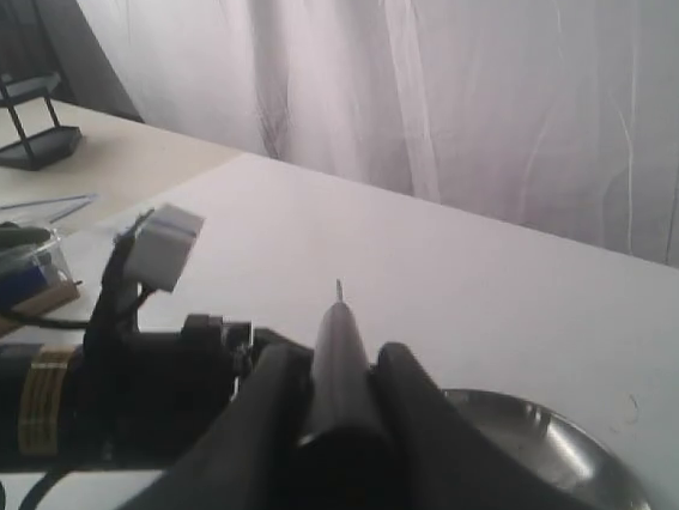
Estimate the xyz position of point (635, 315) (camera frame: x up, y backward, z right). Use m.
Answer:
(-0.063, -0.635, 0.310)

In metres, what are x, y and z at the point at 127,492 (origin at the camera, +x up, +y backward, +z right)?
(-0.207, -0.525, -0.185)

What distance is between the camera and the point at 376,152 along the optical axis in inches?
41.09

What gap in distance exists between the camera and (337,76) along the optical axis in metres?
1.020

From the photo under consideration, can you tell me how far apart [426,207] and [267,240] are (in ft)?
0.820

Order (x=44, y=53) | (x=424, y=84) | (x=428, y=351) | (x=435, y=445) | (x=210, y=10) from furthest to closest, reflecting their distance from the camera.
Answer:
(x=44, y=53), (x=210, y=10), (x=424, y=84), (x=428, y=351), (x=435, y=445)

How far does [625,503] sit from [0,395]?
1.378 ft

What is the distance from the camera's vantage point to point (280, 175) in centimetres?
110.6

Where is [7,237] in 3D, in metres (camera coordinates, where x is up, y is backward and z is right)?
(0.022, -0.738, -0.417)

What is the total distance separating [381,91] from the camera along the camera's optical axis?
3.158 ft

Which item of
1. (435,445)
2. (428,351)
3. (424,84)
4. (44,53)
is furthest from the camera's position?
(44,53)

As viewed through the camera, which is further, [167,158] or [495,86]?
[167,158]

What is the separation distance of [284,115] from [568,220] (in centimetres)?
60.6

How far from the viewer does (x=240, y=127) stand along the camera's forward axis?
1.327 m

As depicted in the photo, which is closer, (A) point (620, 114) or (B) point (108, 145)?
(A) point (620, 114)

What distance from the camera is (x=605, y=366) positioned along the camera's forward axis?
1.892ft

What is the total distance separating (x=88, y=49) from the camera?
163.1cm

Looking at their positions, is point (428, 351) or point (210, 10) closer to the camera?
point (428, 351)

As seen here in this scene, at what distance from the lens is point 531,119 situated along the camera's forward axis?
794 mm

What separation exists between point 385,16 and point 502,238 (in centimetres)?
37.6

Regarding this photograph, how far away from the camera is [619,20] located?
65.3 cm

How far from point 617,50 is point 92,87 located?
1512mm

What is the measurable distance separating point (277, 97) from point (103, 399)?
3.196ft
